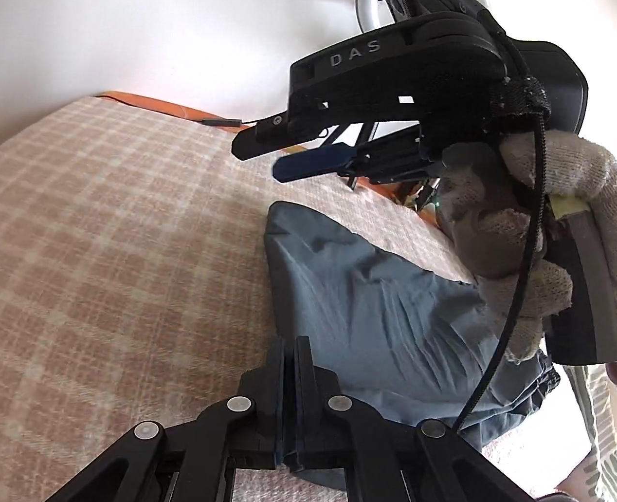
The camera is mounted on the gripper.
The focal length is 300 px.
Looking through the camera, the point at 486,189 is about 0.10 m away.
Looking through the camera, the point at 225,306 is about 0.22 m away.
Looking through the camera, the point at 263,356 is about 0.20 m away.
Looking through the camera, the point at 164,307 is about 0.19 m away.
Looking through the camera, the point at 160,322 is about 0.18 m away.
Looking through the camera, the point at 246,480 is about 0.13 m away.
